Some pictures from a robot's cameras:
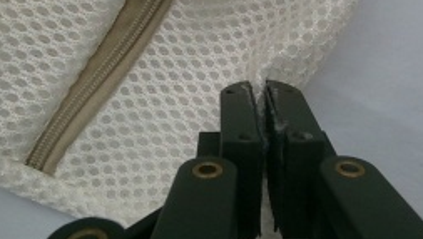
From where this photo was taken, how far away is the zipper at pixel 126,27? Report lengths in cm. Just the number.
11.4
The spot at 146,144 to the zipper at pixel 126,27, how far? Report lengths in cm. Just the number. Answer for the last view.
3.7
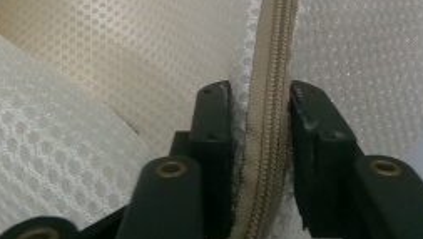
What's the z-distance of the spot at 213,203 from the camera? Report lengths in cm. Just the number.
7.7
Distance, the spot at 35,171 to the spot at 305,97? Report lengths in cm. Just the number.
7.0
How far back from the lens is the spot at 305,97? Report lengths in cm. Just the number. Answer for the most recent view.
8.8
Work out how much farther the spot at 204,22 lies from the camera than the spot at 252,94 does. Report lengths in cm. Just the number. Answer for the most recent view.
4.6
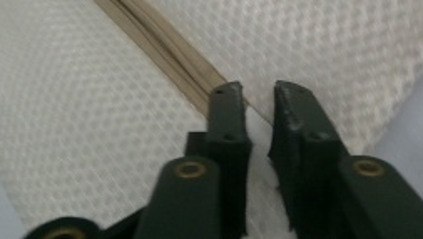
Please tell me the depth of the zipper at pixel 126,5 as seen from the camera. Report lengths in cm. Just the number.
14.4
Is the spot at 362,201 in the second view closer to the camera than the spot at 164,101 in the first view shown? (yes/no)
yes
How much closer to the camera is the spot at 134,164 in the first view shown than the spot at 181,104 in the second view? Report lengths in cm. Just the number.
3.6
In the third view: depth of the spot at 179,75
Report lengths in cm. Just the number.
11.6
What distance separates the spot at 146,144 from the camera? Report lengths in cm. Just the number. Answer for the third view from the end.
10.7
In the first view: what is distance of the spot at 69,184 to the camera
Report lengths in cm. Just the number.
10.7
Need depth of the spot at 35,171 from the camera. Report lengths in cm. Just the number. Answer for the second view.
9.5
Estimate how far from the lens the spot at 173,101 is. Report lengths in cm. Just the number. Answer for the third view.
11.0
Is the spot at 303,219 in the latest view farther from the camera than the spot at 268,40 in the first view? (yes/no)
no
